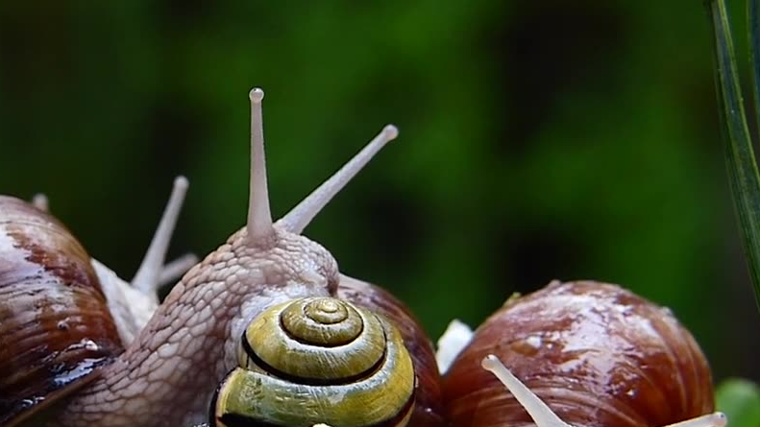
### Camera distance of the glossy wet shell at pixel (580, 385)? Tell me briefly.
The distance between the lens and the glossy wet shell at pixel (580, 385) is 0.22 m.

